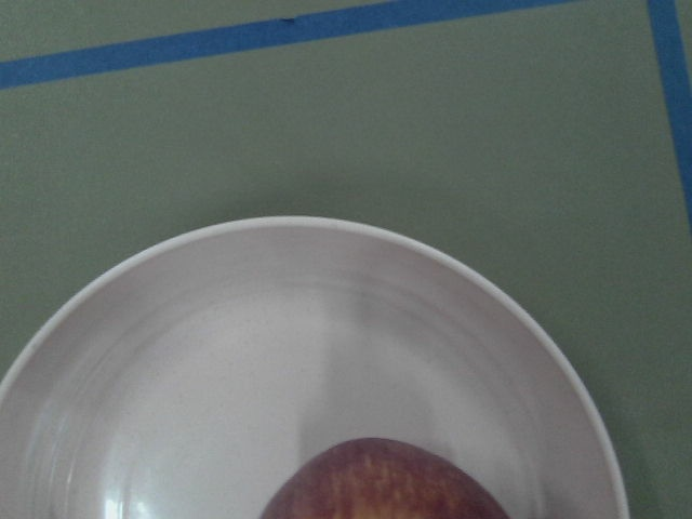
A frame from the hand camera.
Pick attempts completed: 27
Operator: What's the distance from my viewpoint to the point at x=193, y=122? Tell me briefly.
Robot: Its depth is about 184 mm.
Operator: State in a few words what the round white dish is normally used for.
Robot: Holding or serving food
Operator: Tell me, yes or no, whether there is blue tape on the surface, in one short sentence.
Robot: Yes, there is blue tape on the surface.
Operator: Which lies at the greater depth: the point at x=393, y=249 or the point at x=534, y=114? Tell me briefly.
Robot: The point at x=534, y=114.
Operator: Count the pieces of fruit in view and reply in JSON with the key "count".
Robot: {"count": 1}
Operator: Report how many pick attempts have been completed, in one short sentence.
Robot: 27 pick attempts have been completed.
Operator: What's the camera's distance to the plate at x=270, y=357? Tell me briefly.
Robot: I'd estimate 172 mm.
